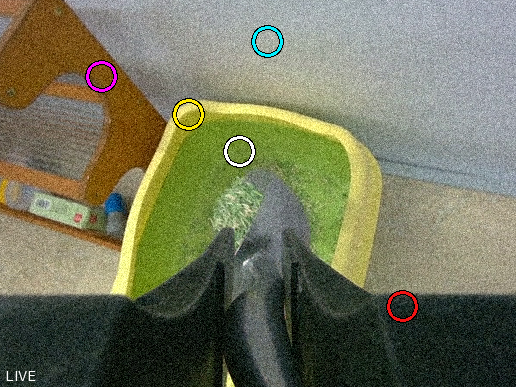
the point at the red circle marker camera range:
3.4 centimetres
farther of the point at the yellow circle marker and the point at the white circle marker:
The point at the white circle marker
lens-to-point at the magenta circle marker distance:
35.7 centimetres
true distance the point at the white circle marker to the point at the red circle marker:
50.2 centimetres
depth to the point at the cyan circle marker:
34.0 centimetres
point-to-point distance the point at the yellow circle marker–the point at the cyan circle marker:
11.9 centimetres
